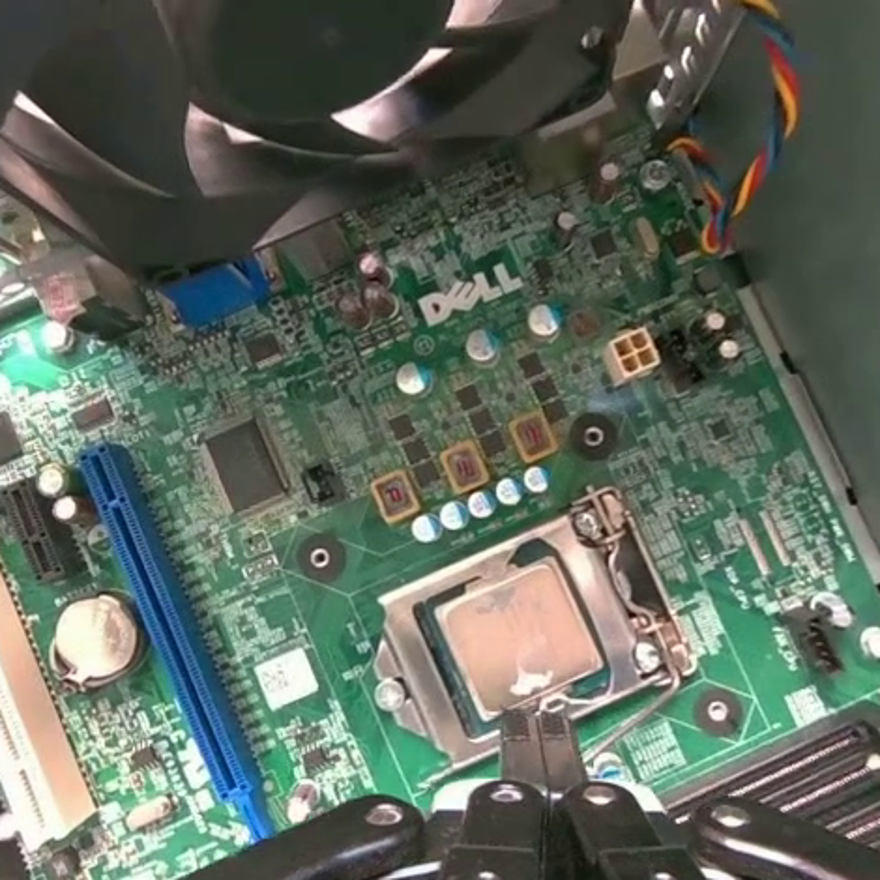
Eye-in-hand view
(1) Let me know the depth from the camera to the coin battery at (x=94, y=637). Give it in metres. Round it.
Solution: 0.18 m
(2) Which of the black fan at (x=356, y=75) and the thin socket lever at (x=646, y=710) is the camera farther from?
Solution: the thin socket lever
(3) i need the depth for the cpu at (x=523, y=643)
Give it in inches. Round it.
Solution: 7 in
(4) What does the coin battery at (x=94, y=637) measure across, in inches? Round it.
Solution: 1 in
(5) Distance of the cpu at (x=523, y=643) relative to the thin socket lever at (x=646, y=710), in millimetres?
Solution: 36 mm
